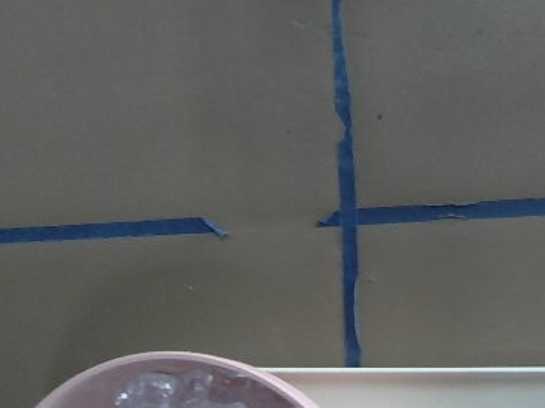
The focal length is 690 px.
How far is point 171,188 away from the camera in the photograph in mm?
437

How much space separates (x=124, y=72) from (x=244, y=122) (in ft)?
0.290

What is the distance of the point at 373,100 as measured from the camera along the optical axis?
406 millimetres

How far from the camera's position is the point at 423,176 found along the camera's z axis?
0.394 meters

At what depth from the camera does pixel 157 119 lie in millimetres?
444

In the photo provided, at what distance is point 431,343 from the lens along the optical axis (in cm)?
38.4

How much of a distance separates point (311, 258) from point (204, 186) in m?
0.081

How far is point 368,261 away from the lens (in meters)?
0.399

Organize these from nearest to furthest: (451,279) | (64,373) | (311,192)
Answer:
1. (451,279)
2. (311,192)
3. (64,373)

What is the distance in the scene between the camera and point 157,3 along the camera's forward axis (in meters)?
0.451

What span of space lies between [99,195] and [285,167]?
4.87 inches

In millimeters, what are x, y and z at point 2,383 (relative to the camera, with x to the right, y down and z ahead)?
(-175, 117, 459)

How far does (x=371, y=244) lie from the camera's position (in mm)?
399

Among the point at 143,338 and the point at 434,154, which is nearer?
the point at 434,154

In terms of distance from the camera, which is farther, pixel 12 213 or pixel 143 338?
pixel 12 213

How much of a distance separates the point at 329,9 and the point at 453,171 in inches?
4.87

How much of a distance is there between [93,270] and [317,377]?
0.526ft

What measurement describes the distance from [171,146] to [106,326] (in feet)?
0.397

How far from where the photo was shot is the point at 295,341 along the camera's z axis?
1.334ft

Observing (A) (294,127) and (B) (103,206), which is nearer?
(A) (294,127)

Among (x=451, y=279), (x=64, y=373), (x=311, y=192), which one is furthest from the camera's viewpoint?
(x=64, y=373)

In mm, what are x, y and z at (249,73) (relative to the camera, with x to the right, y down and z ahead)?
(-14, -80, 429)

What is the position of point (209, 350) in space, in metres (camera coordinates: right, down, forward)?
(-0.038, 0.090, 0.422)
